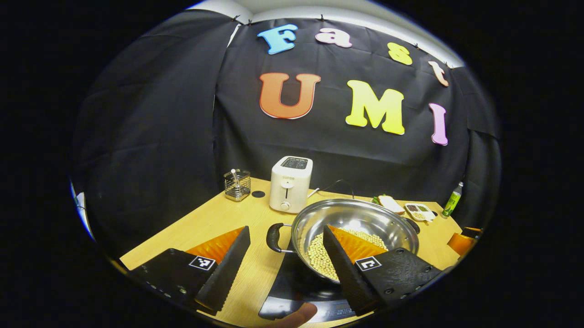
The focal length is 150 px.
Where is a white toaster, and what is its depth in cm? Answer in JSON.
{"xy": [293, 167], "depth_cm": 45.1}
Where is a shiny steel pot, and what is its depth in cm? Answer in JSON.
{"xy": [359, 215], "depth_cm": 32.7}
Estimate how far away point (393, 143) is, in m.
0.619
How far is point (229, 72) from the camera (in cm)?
61.5
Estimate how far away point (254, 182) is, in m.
0.648
